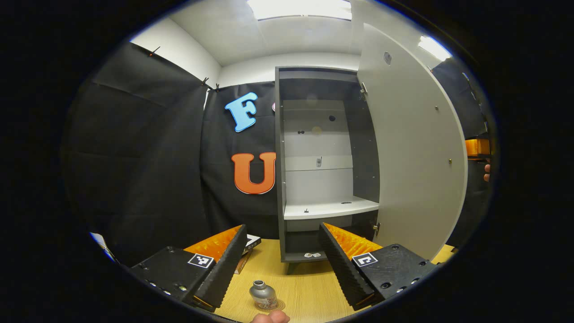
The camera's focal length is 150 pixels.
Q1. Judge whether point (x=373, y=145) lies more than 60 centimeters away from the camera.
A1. Nope

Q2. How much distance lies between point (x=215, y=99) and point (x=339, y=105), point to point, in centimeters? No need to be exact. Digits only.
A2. 97

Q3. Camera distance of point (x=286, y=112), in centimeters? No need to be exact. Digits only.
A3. 72

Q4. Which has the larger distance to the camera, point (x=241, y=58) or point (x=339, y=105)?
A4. point (x=241, y=58)

